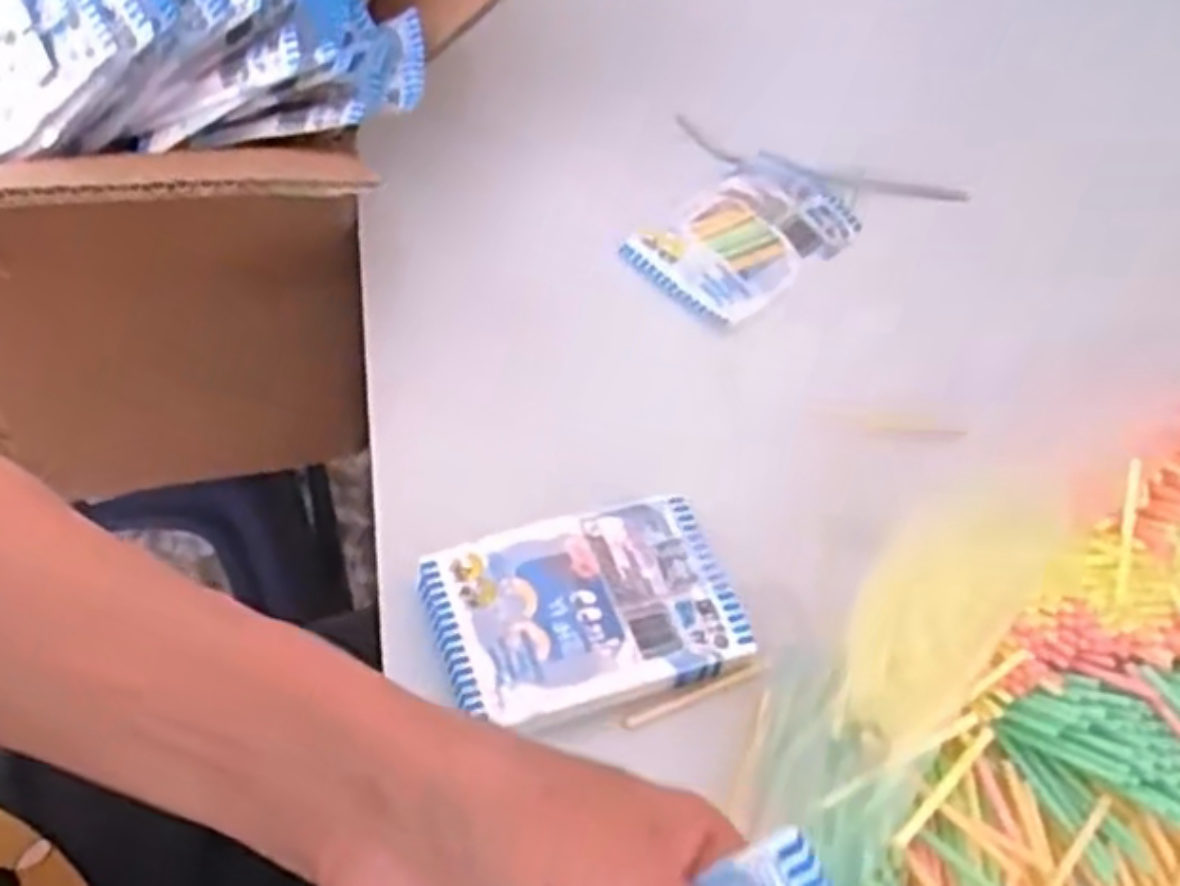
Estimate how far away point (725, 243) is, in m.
0.541
